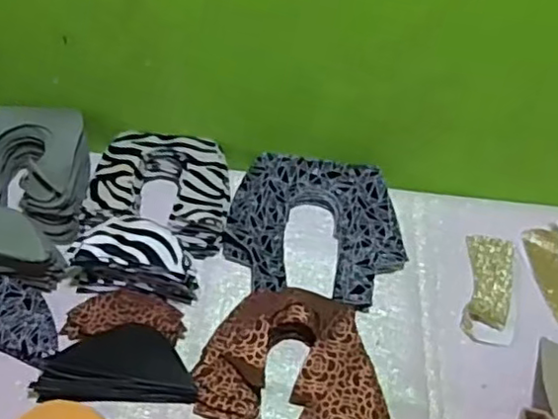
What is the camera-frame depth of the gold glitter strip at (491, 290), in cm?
72.1
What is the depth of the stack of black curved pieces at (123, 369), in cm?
62.7
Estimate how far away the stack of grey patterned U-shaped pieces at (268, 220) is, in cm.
73.2
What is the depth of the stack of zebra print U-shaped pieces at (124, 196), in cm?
73.9
